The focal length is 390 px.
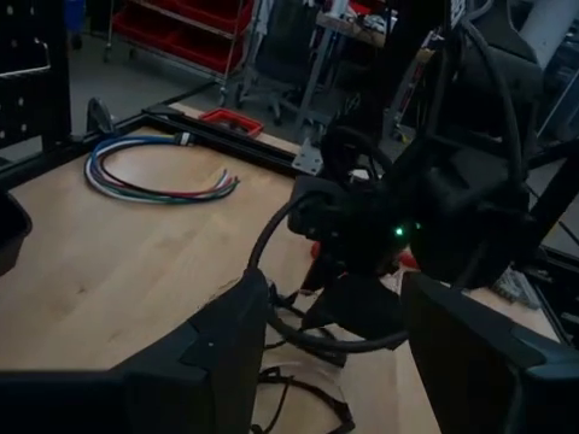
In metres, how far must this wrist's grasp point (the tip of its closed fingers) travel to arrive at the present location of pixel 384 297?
0.196

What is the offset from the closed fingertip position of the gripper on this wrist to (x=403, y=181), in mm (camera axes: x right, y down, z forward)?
(73, -47, 183)

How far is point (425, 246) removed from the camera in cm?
25.0

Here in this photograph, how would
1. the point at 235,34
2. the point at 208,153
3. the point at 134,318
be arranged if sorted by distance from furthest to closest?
the point at 235,34 → the point at 208,153 → the point at 134,318

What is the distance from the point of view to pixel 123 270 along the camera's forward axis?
0.398 m

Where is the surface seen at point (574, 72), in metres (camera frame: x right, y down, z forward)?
(3.466, -1.752, 4.624)

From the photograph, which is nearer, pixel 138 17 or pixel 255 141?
pixel 255 141

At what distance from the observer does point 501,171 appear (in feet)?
0.762

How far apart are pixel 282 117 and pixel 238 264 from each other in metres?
3.182

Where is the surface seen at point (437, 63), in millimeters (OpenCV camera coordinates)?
(105, -109, 274)

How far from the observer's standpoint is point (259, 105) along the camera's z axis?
3624 mm

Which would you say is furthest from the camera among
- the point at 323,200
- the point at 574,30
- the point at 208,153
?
the point at 574,30

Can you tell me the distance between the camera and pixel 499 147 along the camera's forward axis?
0.260m

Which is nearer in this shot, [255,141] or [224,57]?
[255,141]

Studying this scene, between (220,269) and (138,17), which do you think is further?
(138,17)

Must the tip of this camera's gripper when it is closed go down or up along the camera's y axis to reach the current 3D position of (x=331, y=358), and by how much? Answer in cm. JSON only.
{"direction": "down", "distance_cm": 11.8}

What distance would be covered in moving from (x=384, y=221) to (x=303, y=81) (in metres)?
3.366

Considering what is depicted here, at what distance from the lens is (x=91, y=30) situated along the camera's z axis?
365.1 cm

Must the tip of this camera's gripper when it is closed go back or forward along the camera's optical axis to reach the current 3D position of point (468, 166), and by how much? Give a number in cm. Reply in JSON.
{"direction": "forward", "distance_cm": 13.7}

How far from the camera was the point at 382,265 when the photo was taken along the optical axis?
1.065ft

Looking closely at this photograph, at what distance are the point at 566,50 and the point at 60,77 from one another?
5739 mm

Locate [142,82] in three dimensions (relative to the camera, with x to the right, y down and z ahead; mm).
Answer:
(-1232, -1132, 3304)

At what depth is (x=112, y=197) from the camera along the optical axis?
1.645ft

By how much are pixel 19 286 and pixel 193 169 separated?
1.069 feet

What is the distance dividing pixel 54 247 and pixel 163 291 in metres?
0.121

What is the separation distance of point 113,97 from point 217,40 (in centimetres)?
109.0

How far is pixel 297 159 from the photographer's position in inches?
28.93
